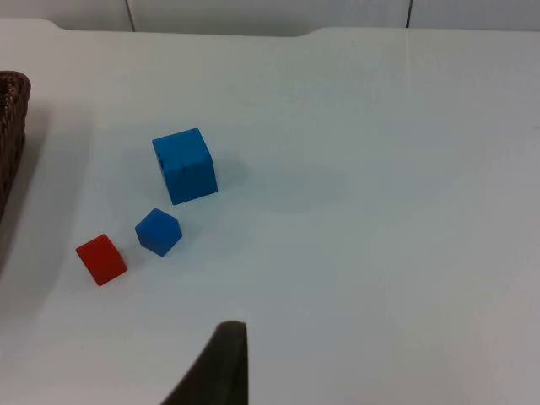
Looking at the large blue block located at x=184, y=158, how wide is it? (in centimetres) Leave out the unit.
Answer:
4.9
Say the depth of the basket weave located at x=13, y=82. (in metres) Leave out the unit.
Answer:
0.499
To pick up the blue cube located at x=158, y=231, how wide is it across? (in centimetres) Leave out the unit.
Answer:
4.0
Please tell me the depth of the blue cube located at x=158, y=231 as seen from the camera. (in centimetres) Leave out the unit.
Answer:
46.7
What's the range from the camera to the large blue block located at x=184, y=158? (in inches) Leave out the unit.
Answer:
19.5
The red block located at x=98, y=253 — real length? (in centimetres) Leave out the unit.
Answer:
3.9
